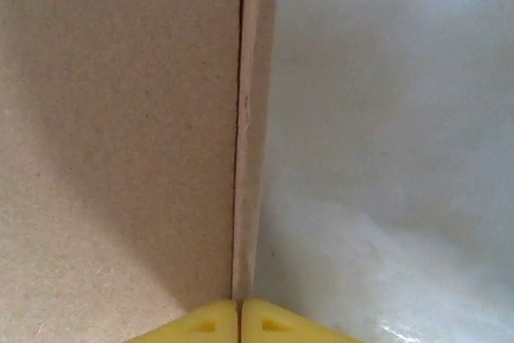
To line the gripper up with the brown box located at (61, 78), it needs to move 32 mm left.
The brown box is at a depth of 84 mm.
The TCP, moving up or down in the tool frame to center on the brown box, needs to go 47 mm up.
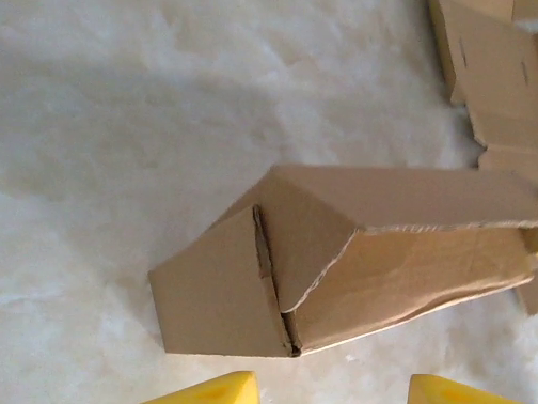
The box located at (329, 255) is at a depth of 116 mm.
The TCP, moving up or down in the tool frame to center on the box located at (329, 255), needs to go 17 mm up.
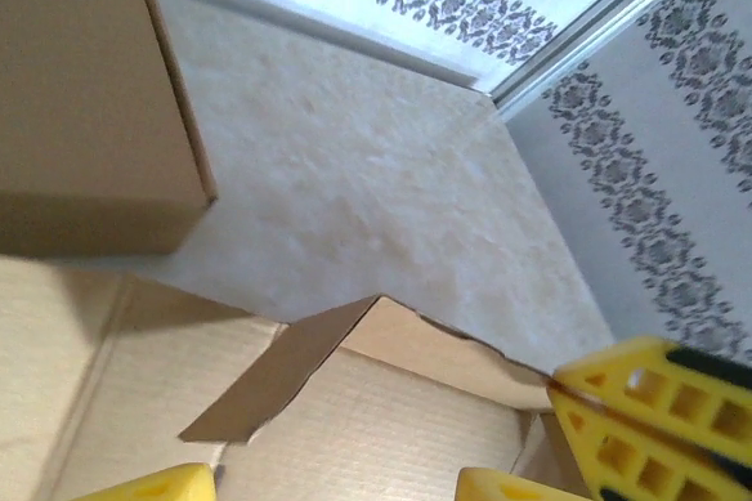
The box located at (66, 144) is at a depth of 211 mm.
The TCP, moving up or down in the tool frame to center on the box located at (66, 144), needs to go 40 mm up.
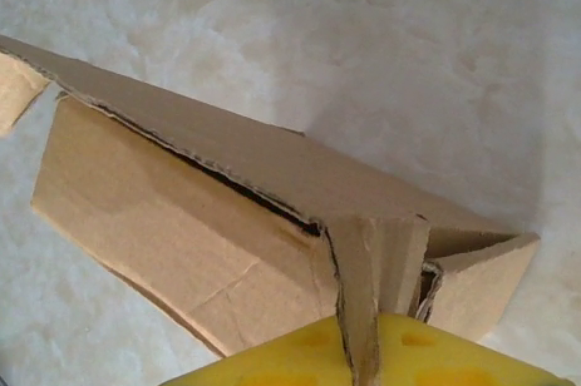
The box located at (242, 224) is at a depth of 128 mm.
